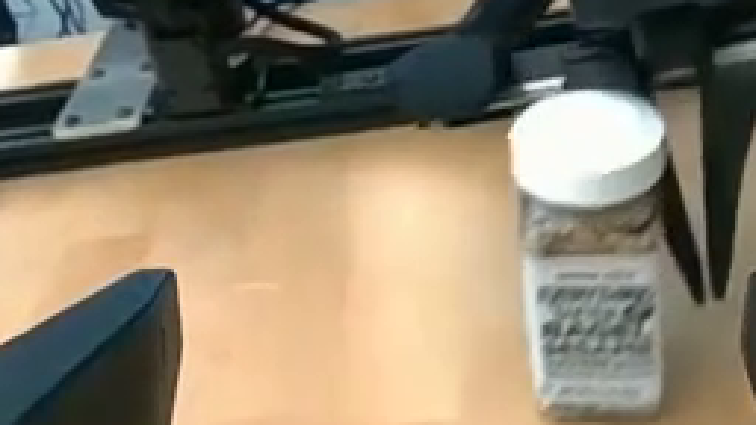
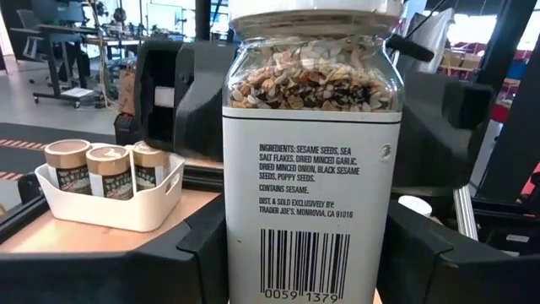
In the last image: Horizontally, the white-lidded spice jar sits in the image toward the left.
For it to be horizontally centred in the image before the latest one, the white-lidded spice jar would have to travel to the left.
